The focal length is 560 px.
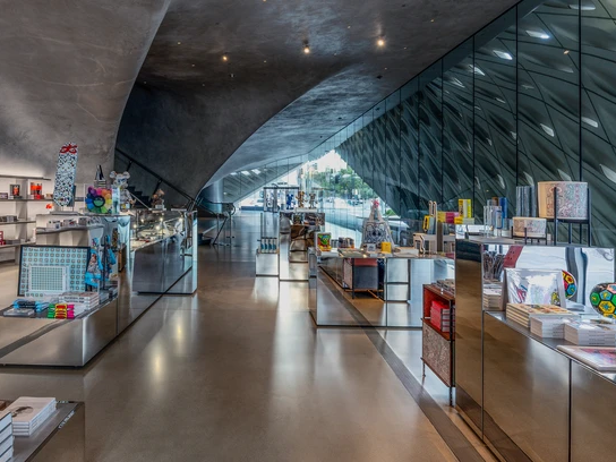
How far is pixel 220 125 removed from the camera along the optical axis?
50.3 feet

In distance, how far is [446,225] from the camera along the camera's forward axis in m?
7.05

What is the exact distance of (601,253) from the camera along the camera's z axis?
3.06m

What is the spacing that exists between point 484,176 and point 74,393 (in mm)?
7386

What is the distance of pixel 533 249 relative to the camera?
10.4 feet

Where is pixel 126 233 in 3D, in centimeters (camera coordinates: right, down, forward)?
(-206, 3, 610)

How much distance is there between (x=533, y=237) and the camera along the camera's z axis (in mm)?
3555

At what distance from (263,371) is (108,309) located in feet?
5.85

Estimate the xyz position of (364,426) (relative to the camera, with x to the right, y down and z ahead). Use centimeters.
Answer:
(35, 127, 366)

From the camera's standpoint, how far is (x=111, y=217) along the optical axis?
18.8ft

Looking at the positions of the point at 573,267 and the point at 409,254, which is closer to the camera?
the point at 573,267

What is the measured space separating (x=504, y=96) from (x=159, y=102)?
10329 mm

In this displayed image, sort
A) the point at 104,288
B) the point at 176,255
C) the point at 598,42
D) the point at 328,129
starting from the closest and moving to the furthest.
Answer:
1. the point at 104,288
2. the point at 598,42
3. the point at 176,255
4. the point at 328,129

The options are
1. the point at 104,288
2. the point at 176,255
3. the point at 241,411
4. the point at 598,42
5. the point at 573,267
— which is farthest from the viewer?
the point at 176,255

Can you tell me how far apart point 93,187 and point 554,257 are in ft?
15.0

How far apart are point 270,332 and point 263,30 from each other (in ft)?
17.6

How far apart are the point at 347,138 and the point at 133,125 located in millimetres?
7496

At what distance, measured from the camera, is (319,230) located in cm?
1117

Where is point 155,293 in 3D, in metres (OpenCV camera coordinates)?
(-2.30, 0.94, 8.15)

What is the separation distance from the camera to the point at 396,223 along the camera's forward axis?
10144 millimetres

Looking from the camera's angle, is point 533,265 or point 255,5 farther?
point 255,5

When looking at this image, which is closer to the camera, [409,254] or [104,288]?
[104,288]

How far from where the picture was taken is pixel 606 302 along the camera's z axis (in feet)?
9.56
